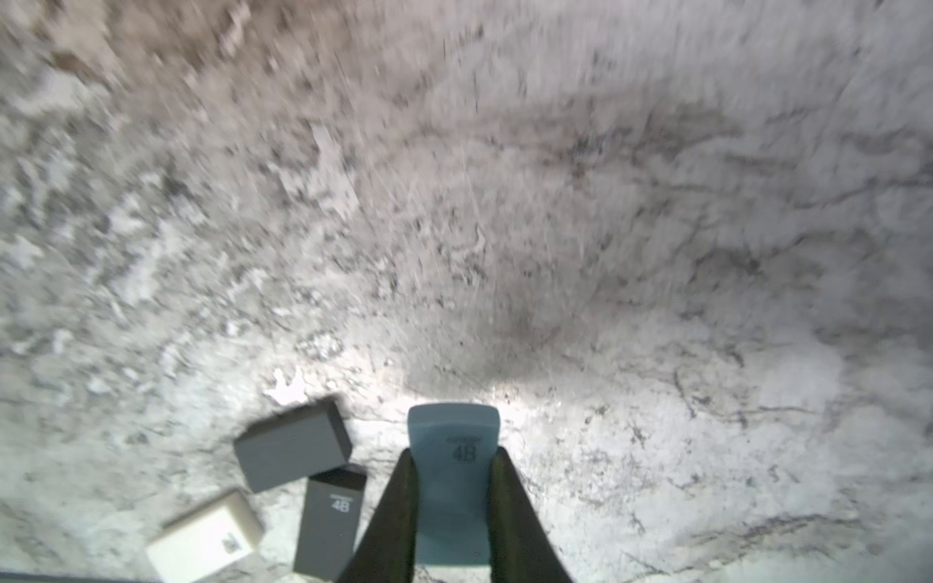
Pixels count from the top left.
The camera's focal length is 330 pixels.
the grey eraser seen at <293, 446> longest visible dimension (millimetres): 46
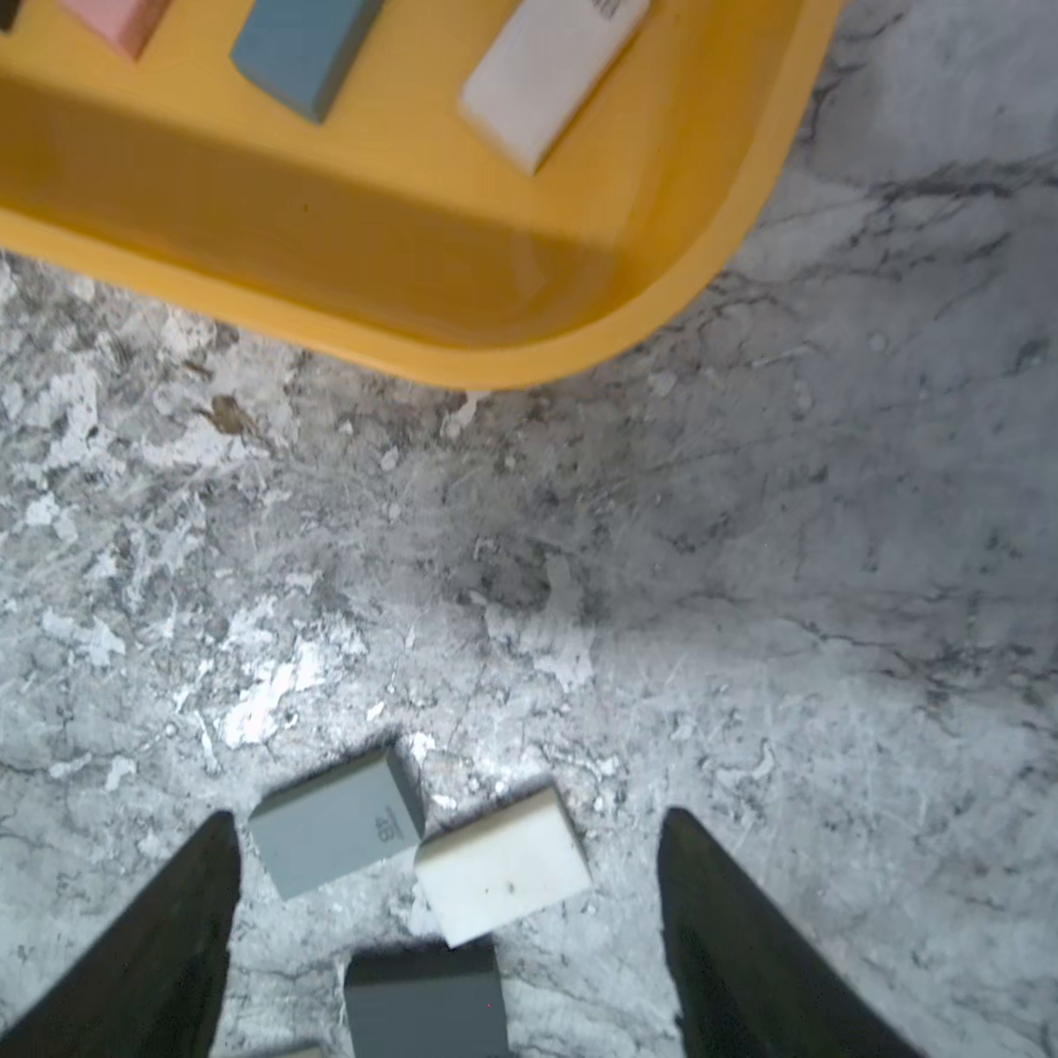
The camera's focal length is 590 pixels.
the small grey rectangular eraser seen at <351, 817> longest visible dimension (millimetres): 47
